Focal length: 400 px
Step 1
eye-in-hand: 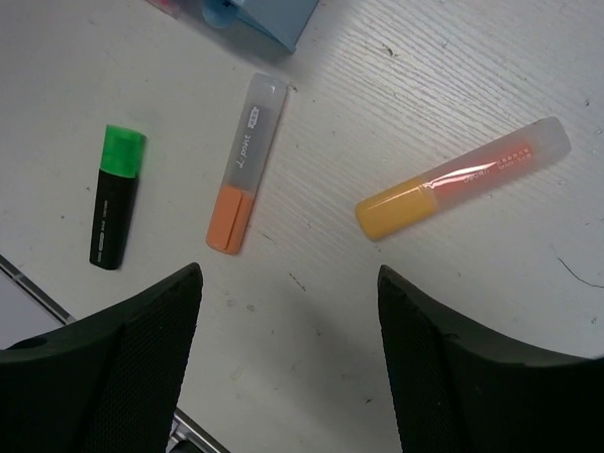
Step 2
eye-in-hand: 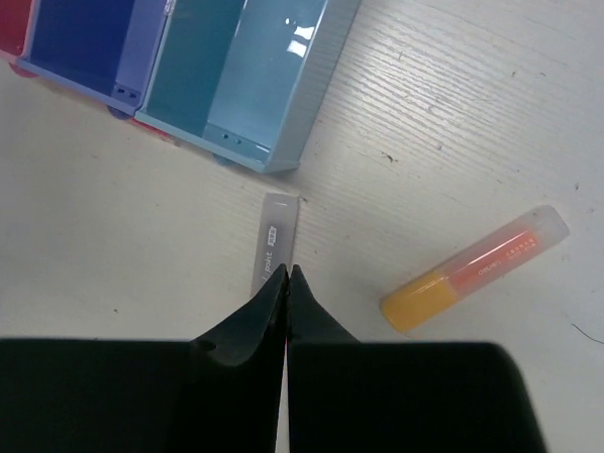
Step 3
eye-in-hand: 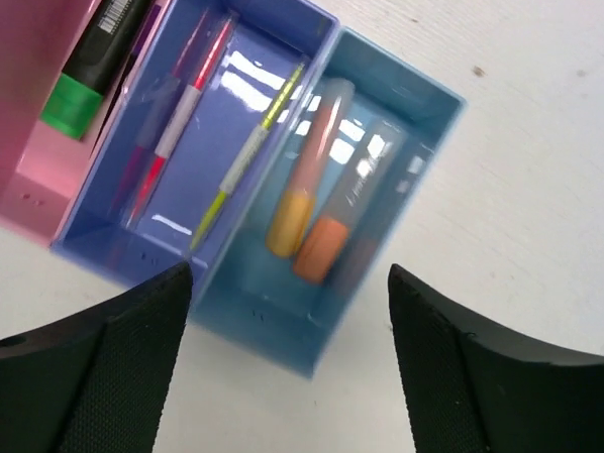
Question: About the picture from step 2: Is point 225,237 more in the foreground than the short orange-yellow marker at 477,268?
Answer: no

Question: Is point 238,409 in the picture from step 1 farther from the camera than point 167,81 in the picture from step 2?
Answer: yes

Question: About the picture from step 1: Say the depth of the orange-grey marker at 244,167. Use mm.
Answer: approximately 252 mm

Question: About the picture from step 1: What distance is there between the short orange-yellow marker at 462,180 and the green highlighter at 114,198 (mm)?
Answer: approximately 230 mm

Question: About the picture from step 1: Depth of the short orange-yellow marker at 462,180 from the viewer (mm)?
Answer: approximately 216 mm

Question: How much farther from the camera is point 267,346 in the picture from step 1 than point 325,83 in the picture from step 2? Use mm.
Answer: 37 mm

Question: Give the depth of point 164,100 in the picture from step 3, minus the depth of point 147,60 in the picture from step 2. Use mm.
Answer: -38 mm

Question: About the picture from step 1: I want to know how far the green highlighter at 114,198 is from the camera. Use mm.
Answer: approximately 281 mm

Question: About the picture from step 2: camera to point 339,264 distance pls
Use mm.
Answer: approximately 267 mm

